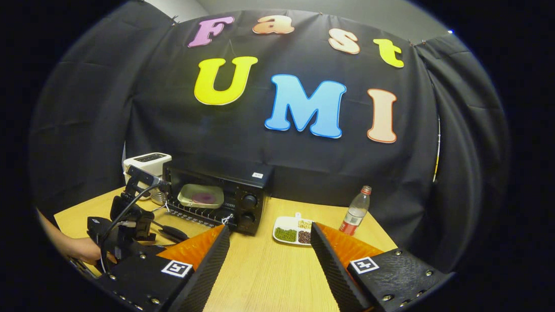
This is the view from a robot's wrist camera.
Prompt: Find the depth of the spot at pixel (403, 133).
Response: Estimated at 23.6 in.

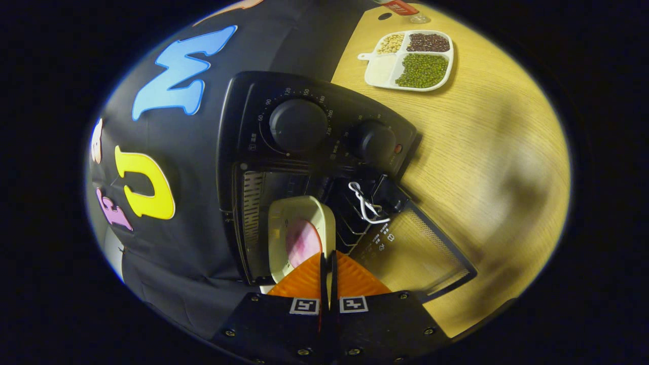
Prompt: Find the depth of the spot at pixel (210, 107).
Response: Estimated at 13.1 in.

